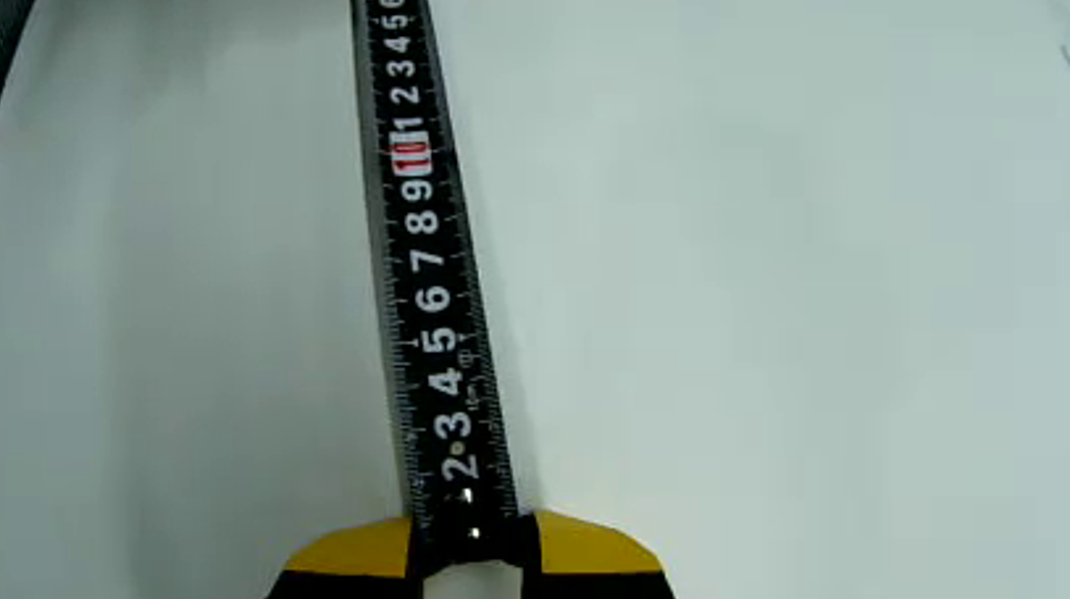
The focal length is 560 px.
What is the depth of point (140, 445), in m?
0.13
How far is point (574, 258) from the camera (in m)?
0.14
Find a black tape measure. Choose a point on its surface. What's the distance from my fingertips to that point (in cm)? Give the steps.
Where the fingertips would meet: pixel (490, 496), depth ≈ 12.5 cm
Black tape measure: pixel (448, 413), depth ≈ 11.5 cm
Forward = object depth − fingertip depth = 11.5 − 12.5 = -1.0 cm
Right of the fingertips ≈ -1.0 cm
Down from the fingertips ≈ -2.5 cm
Straight-line distance = √(forward² + right² + down²) = √((-1.0)² + (-1.0)² + (-2.5)²) = 2.9 cm
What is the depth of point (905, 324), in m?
0.13
